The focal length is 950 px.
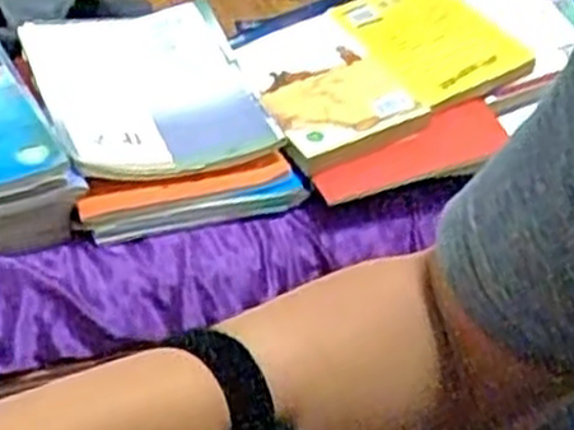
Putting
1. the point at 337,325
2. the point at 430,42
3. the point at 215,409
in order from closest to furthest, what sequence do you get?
1. the point at 215,409
2. the point at 337,325
3. the point at 430,42

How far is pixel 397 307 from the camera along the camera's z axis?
1.423 feet

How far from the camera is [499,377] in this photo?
0.42 metres

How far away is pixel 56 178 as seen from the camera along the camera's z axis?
85.3 cm

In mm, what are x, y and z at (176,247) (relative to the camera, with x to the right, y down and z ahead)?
(-107, 31, 918)

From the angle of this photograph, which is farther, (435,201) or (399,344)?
(435,201)

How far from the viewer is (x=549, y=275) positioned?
38.1 centimetres

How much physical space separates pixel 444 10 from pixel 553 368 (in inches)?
31.23

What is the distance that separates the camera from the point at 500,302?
0.40 m

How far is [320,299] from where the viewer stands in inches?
17.11

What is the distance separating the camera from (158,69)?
1.06 metres

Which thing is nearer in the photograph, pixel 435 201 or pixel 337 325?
pixel 337 325

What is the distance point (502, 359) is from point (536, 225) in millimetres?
67

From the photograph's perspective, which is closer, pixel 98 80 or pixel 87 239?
pixel 87 239

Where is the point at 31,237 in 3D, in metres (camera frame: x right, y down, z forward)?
(-0.236, 0.021, 0.869)

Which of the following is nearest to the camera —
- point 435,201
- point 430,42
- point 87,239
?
point 87,239

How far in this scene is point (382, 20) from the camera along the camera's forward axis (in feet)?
3.66

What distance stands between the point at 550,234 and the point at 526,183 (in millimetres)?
26

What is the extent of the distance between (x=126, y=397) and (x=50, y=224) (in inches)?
21.55

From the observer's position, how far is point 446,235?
0.43m

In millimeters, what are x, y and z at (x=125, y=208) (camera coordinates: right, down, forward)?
(-154, -7, 899)

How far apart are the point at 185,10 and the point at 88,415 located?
860mm

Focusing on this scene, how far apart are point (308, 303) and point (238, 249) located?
19.68 inches
